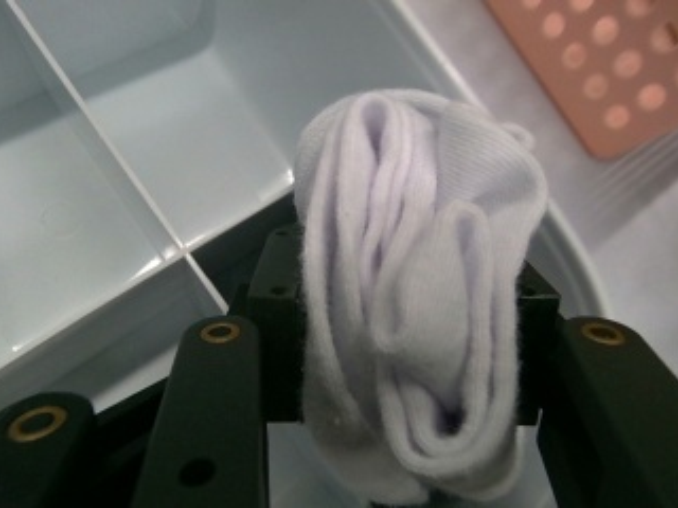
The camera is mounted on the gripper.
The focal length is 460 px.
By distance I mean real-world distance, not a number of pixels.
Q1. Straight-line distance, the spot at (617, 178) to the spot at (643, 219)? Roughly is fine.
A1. Roughly 21 mm.

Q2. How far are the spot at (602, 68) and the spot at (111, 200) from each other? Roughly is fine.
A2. Roughly 185 mm.

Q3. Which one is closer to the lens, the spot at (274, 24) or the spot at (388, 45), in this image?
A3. The spot at (388, 45).

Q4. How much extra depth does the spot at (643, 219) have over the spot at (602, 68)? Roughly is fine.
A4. Roughly 29 mm.

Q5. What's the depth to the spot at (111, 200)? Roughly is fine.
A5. Roughly 142 mm.

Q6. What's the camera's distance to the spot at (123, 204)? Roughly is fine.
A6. Roughly 142 mm.

